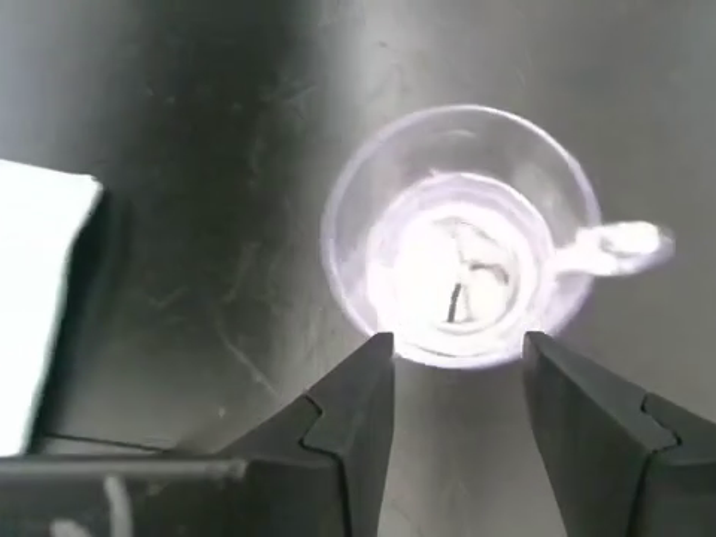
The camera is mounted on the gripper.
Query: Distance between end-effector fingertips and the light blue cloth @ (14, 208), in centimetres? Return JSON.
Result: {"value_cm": 22.7}
